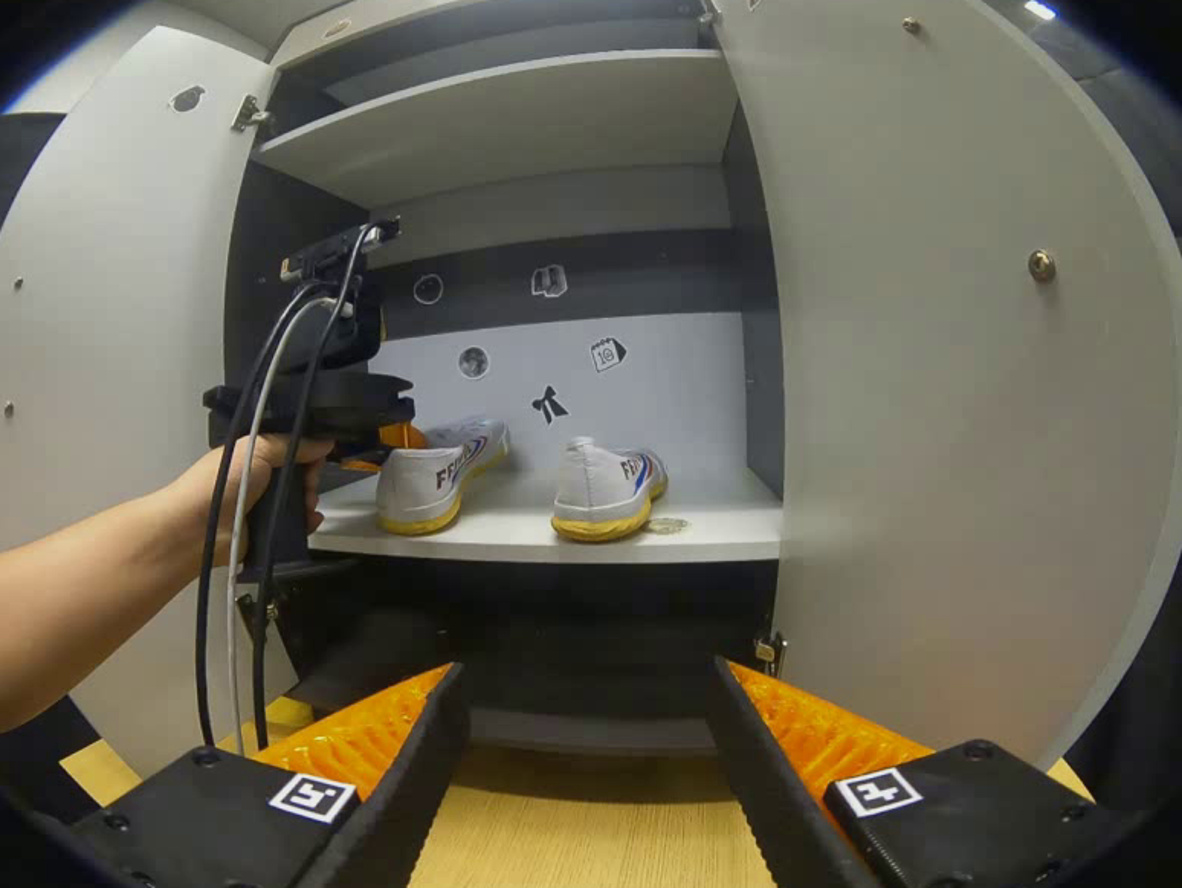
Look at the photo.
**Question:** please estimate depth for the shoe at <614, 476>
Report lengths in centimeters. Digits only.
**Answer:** 33.2

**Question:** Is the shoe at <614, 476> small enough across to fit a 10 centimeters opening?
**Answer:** Yes.

